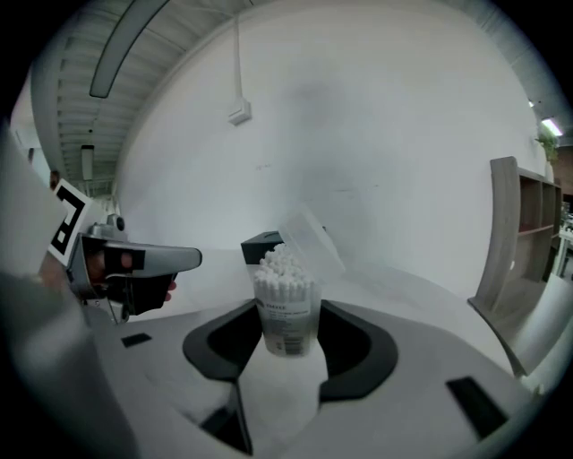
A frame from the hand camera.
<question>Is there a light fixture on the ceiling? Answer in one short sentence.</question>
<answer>Yes, there is a light fixture on the ceiling.</answer>
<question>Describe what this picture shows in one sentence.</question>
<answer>A wide-angle view shows black gripper fingers around a clear container of cotton swabs above a pale table, with another handheld device on the left and a white wall behind.</answer>
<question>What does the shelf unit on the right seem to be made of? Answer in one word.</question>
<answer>Wood</answer>
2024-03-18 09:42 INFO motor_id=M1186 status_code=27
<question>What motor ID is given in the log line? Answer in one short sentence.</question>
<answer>The motor ID is M1186.</answer>
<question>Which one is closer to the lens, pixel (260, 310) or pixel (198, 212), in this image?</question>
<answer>pixel (260, 310)</answer>
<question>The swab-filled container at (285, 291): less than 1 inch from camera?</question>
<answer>no</answer>
